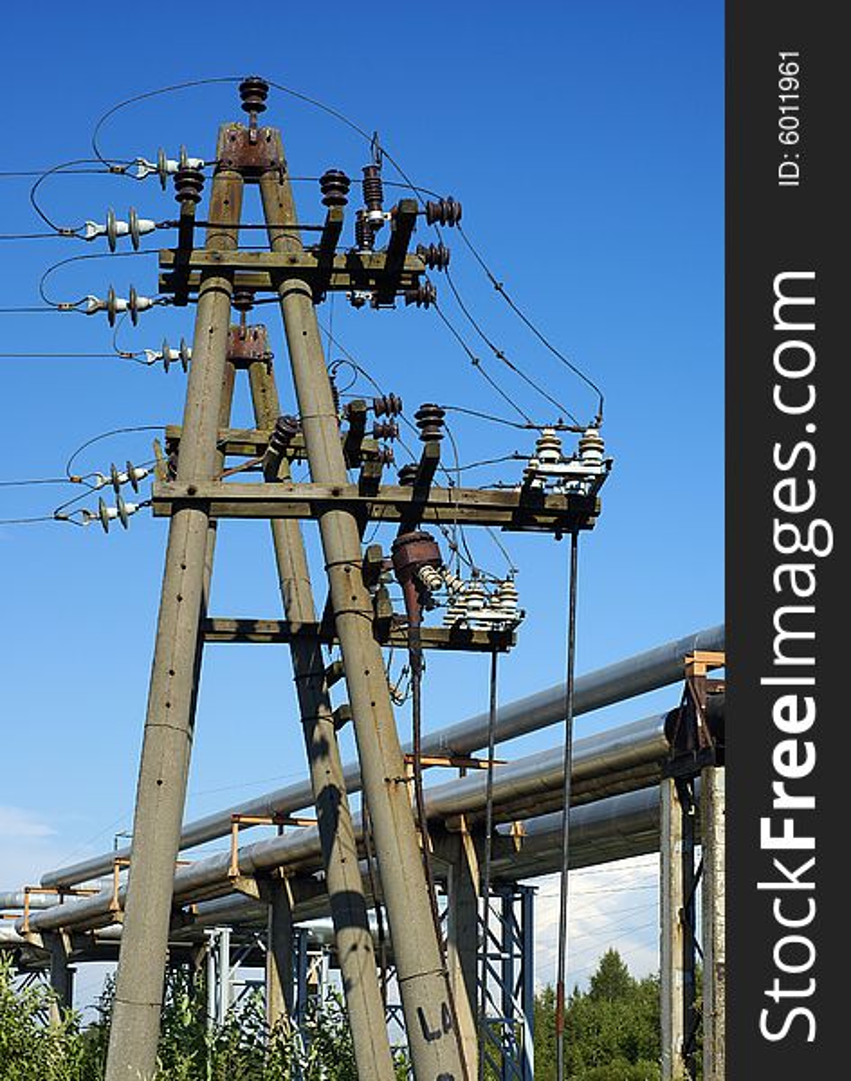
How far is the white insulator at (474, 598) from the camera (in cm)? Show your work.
Endpoints: (475, 576), (472, 620)
Actual span ≈ 35.0 cm
Span in the image = sqrt((475 - 472)^2 + (620 - 576)^2) = 44 px
Focal length ≈ 1980 px
Depth = focal length * actual span / span in the image = 1980 * 35.0 / 44 = 1575.0 cm
